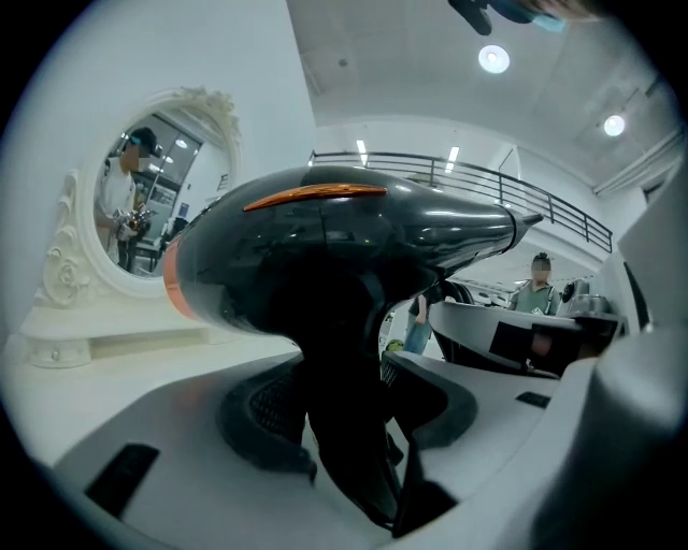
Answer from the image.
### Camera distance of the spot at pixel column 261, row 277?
61 millimeters

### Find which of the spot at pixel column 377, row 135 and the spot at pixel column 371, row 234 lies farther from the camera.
The spot at pixel column 377, row 135

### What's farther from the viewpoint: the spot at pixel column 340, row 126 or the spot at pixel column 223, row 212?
The spot at pixel column 340, row 126

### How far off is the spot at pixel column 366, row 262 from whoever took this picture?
64 millimeters

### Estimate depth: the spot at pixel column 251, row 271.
60 millimeters

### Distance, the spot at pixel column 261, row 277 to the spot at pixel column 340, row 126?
4893 millimeters

